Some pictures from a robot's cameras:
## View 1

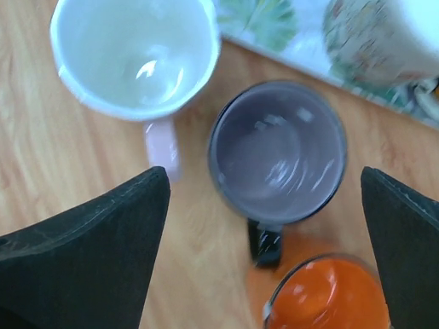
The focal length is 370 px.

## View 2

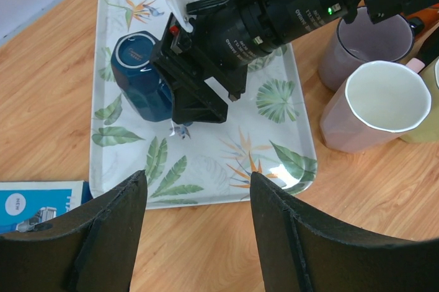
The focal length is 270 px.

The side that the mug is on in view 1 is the left.
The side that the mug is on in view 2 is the right.
